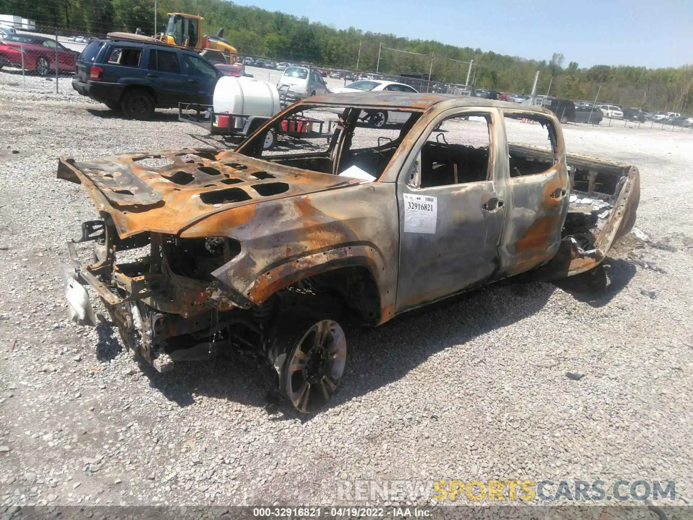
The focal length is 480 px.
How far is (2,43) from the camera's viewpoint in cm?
1764

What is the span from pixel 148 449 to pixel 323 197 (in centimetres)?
168

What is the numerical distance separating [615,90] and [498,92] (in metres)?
29.4

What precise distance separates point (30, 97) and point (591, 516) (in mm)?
15408

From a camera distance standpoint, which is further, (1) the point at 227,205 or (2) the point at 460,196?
(2) the point at 460,196

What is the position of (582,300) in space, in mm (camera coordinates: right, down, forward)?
(2418, 419, 4906)

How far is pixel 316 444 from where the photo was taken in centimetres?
274

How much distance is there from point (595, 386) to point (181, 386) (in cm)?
290

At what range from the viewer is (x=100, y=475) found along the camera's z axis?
2.39 meters

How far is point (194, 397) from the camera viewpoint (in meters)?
3.03

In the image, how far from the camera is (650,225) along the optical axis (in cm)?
791

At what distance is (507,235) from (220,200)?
2.33 m

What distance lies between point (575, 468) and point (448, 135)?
14.3m

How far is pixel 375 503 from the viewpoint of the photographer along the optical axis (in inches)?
94.6

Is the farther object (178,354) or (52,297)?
(52,297)

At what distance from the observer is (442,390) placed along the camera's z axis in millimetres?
3281

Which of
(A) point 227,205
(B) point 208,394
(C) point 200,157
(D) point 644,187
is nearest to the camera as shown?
(A) point 227,205

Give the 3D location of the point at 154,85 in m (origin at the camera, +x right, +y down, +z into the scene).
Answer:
(-4.99, -4.52, 12.44)

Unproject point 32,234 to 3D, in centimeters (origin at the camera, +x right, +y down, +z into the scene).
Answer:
(-320, -26, 489)

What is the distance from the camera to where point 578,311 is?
4652 millimetres

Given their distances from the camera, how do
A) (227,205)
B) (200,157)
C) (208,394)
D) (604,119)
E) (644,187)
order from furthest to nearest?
(604,119)
(644,187)
(200,157)
(208,394)
(227,205)

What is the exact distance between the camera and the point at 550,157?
535cm

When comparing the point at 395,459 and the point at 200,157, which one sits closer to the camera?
the point at 395,459
